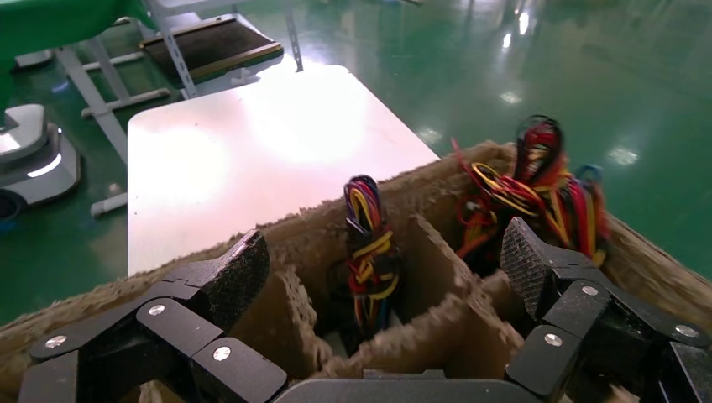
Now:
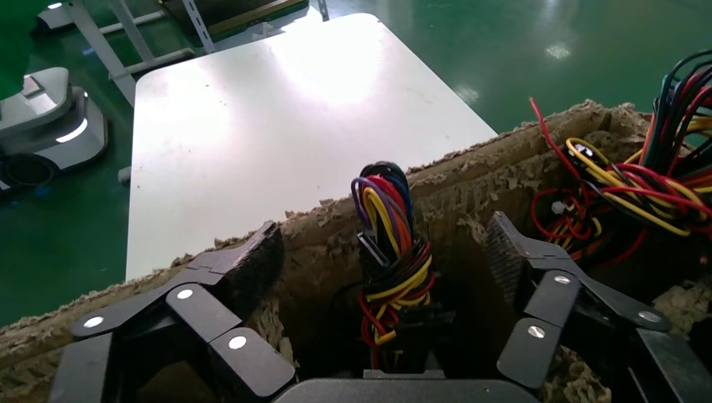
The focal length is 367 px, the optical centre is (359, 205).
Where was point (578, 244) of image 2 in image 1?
[484, 228]
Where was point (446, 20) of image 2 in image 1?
[408, 69]
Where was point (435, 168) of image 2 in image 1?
[394, 181]
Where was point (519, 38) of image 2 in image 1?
[472, 86]
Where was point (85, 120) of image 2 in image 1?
[59, 155]
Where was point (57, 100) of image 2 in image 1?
[32, 135]
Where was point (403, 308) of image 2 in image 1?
[377, 262]
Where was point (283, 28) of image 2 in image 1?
[259, 73]
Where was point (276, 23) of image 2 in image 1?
[253, 68]
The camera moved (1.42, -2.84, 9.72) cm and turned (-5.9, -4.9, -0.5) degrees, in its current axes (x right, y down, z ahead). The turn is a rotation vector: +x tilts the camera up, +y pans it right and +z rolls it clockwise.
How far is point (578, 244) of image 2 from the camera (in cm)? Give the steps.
Same point in image 1: (484, 228)
Lens distortion: small
Corrected for the turn = (484, 228) rotated by (5.9, 4.9, 0.5) degrees = (520, 192)
Disparity in x = 520 - 578 = -58 px
Pixels from centre = 520 - 359 = 161 px
Depth = (focal length * move right - pixels from centre * move ahead) / disparity = (367 * 1.42 - 161 * 9.72) / (-58) = (521.14 - 1564.92) / (-58) = -1043.78 / (-58) = 18.0 cm
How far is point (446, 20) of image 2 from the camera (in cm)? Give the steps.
Same point in image 1: (408, 69)
Lens distortion: small
Corrected for the turn = (408, 69) rotated by (5.9, 4.9, 0.5) degrees = (445, 22)
Disparity in y = 22 - 20 = 2 px, too small to triangulate
Estimated depth ≈ 222.8 cm
